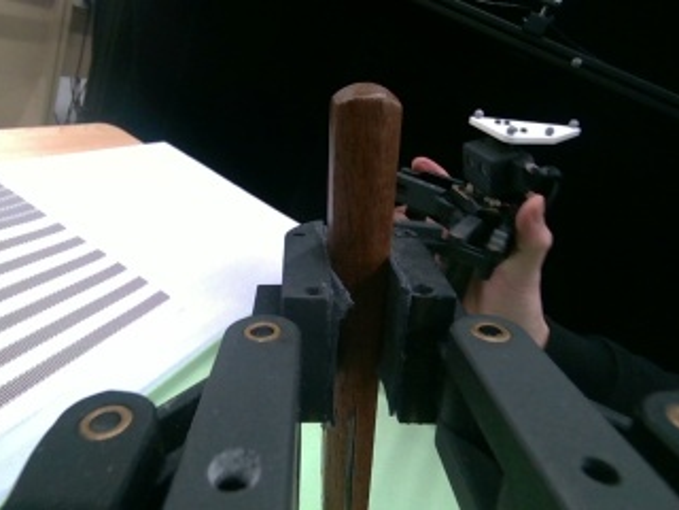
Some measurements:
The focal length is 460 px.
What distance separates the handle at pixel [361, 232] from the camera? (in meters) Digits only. 0.09
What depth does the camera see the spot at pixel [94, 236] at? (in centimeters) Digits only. 39
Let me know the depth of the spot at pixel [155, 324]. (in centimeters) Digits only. 34
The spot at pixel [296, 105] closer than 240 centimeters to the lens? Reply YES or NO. YES
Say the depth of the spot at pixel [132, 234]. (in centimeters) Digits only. 42
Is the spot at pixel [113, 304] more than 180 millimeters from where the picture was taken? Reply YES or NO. YES
